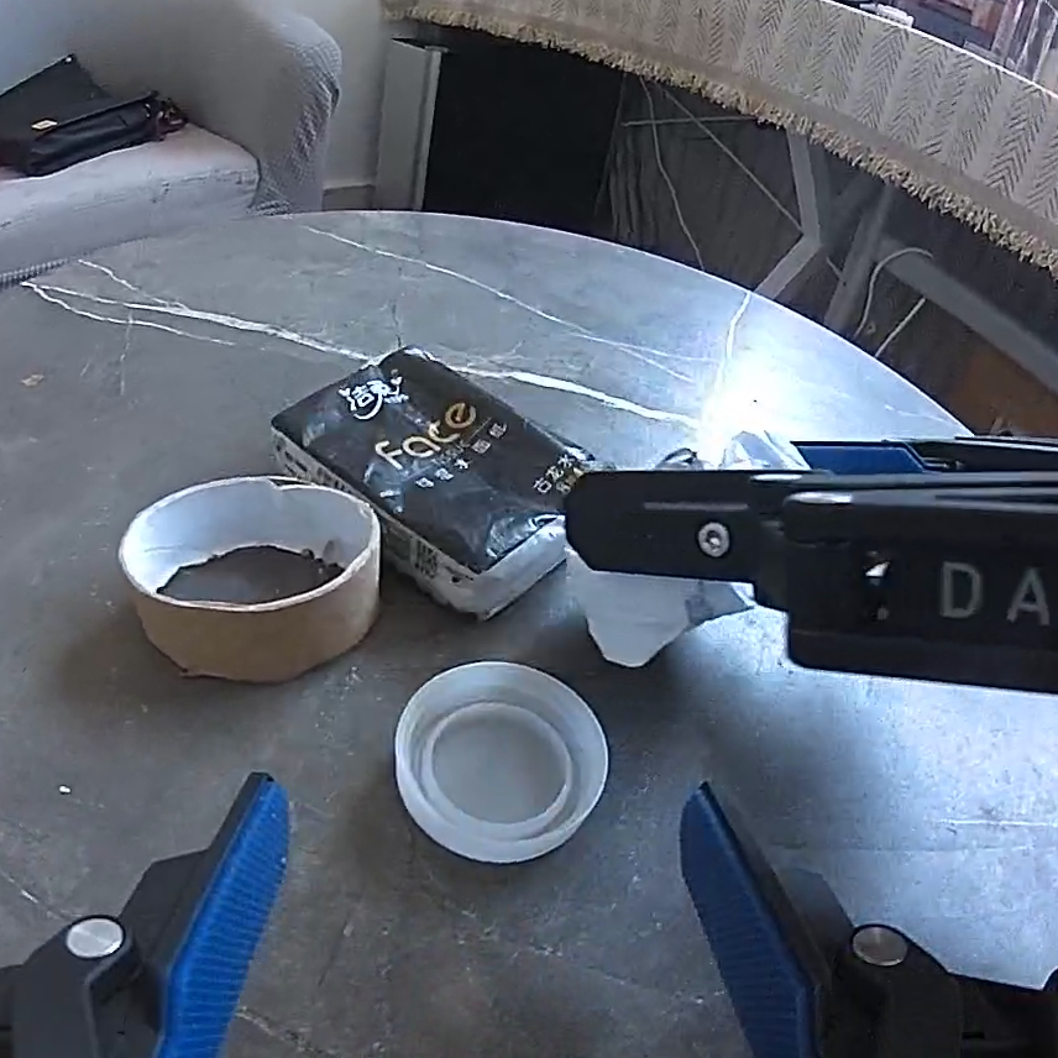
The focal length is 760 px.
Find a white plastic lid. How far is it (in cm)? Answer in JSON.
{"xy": [501, 761], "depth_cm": 14.6}
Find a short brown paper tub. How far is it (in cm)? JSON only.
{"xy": [253, 582], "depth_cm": 17.3}
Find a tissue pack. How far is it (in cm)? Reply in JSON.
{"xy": [439, 483], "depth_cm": 17.7}
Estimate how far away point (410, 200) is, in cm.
140.3
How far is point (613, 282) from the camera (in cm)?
32.0
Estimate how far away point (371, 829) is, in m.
0.137
